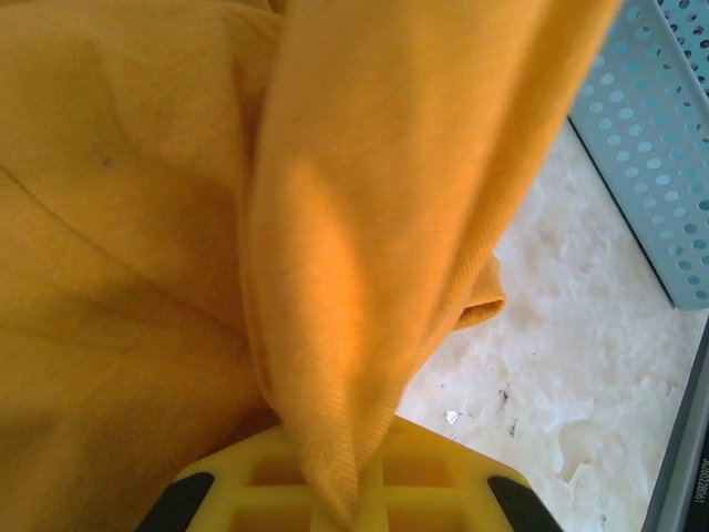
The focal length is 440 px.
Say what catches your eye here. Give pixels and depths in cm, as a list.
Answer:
- t-shirt (166, 278): 11.8 cm
- blue basket (666, 144): 31.9 cm

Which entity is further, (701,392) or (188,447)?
(701,392)

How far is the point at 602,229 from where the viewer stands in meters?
0.338

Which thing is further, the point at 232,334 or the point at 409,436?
the point at 232,334

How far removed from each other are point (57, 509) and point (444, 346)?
157 mm

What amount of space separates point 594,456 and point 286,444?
247 mm

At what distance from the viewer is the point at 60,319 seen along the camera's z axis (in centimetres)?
11.0

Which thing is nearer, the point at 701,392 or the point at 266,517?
the point at 266,517

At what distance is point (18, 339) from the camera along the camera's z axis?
10.4 centimetres

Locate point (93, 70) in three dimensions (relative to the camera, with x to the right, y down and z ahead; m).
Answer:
(-0.067, -0.052, 0.113)

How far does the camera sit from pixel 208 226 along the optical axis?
0.393ft

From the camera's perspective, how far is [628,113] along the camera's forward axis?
1.066 ft

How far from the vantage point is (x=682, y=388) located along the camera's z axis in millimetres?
345

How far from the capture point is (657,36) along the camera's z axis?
29.1cm

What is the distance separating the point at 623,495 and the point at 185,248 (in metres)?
0.286

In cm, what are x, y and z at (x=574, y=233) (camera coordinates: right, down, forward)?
(16.4, -2.6, 31.2)

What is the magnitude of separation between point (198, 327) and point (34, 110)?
0.226 ft

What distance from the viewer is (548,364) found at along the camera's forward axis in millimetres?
250
